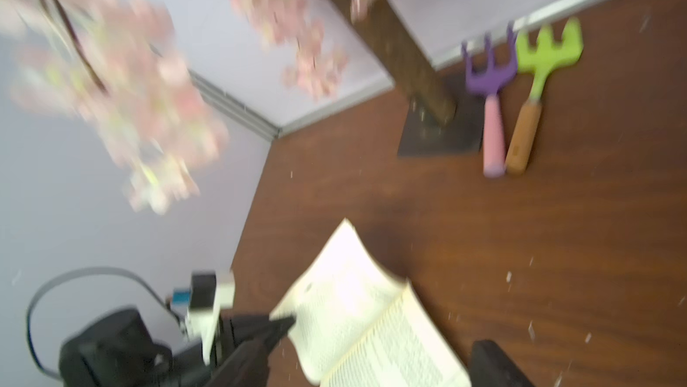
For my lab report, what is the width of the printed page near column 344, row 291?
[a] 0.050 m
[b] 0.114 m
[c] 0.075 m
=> b
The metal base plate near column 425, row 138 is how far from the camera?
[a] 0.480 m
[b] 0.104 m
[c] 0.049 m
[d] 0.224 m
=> a
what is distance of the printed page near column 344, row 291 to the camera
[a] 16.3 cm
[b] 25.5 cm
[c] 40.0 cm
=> c
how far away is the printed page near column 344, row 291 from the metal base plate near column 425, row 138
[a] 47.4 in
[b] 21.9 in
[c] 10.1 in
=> c
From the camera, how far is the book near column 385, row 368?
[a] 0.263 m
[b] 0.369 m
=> b
